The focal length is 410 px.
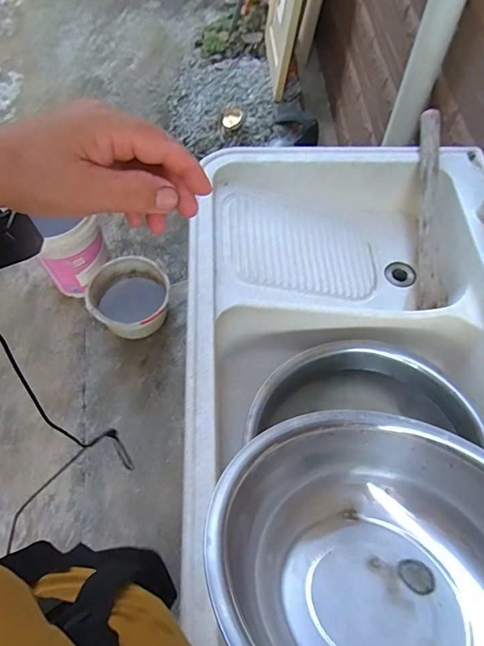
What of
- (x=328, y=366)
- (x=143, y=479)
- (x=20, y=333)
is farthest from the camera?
(x=20, y=333)

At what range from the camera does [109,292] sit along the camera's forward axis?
159.5cm

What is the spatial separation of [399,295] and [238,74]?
6.903ft

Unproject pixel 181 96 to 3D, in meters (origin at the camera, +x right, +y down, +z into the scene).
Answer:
(-0.343, -1.247, 2.478)

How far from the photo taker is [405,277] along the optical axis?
0.911m

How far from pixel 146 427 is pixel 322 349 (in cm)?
80.5

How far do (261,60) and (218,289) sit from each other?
90.40 inches

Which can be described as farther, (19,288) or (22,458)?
(19,288)

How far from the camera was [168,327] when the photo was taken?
153.0cm

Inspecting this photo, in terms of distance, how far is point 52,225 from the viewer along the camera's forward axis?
4.627ft

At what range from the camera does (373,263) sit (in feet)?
3.012

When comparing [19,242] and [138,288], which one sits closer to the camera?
[19,242]

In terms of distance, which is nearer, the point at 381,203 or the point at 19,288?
the point at 381,203

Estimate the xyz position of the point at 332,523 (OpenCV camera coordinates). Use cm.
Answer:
(11.0, 24.7, 48.6)

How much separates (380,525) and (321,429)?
143 millimetres

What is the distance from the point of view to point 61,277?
1.649 metres

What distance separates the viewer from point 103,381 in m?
1.436

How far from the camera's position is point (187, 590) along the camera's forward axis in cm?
46.7

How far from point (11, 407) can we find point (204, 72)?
216.4 centimetres

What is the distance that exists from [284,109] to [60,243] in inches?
57.71

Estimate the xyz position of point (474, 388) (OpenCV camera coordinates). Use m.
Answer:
(0.424, 0.124, 0.766)

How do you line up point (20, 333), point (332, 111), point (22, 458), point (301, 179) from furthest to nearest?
point (332, 111) → point (20, 333) → point (22, 458) → point (301, 179)

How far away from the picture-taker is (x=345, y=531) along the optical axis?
1.576 ft
